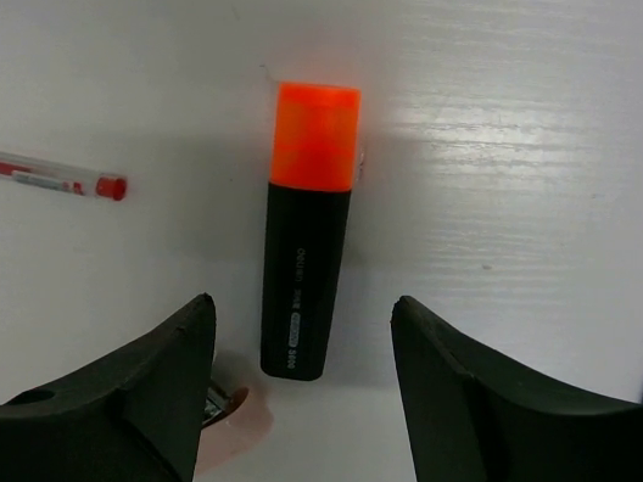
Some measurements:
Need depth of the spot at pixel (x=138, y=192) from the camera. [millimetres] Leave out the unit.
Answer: 171
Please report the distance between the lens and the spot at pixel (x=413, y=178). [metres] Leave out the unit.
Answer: 0.165
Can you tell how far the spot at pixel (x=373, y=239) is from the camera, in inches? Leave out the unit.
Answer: 6.8
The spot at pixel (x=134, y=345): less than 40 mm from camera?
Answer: no
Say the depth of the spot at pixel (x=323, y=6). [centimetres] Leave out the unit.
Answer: 15.2
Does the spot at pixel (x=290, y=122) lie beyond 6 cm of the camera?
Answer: yes
